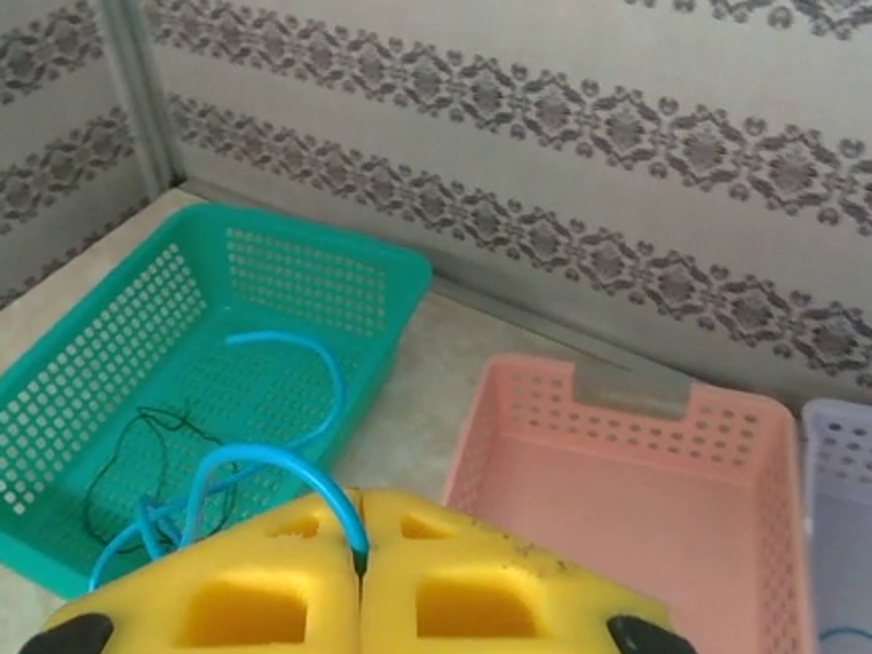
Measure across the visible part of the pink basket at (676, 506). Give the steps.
Actual size ≈ 21.9 cm
Opposite edges: (445, 500), (805, 558)
Size in pixels = √((805 − 445)² + (558 − 500)²) = 365 px
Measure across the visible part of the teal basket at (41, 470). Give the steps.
Actual size ≈ 35.9 cm
Opposite edges: (10, 566), (360, 236)
Size in pixels = √((360 − 10)² + (566 − 236)²) = 481 px
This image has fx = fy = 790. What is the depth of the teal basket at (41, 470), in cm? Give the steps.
Distance from the camera = focal length × actual size / size in pixels = 790 × 35.9 / 481 = 59.0 cm
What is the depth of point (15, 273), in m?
0.90
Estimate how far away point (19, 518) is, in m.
0.60
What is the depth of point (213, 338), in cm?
75.0
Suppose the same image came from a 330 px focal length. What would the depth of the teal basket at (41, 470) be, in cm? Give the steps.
Distance from the camera = focal length × actual size / size in pixels = 330 × 35.9 / 481 = 24.6 cm
